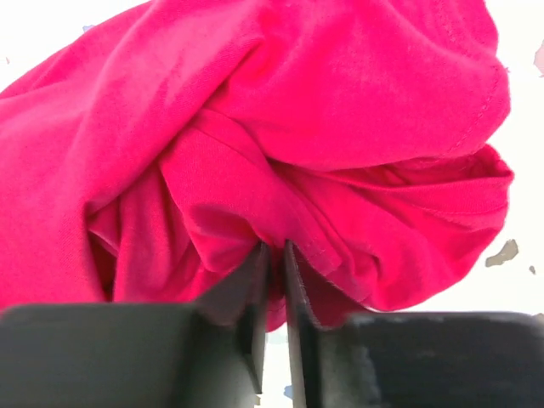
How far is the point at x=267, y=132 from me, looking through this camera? 12.9 cm.
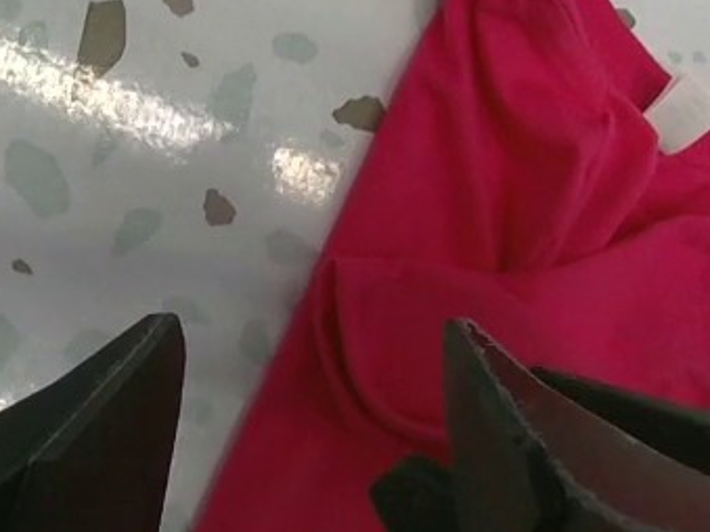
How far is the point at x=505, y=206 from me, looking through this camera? 25.7 cm.
